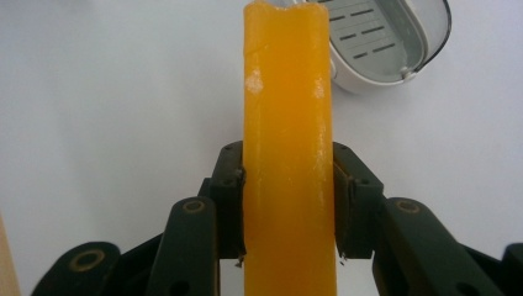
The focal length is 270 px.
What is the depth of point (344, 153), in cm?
9.1
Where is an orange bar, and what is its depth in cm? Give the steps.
Location: (288, 137)
Edges: (243, 149), (331, 147)
Size in pixels = √((331 - 243)² + (149 - 147)²) = 88 px
Real size ≈ 2.8 cm
Depth = focal length · real size / size in pixels = 270 · 2.8 / 88 = 8.6 cm
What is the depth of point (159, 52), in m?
0.223
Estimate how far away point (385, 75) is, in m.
0.188
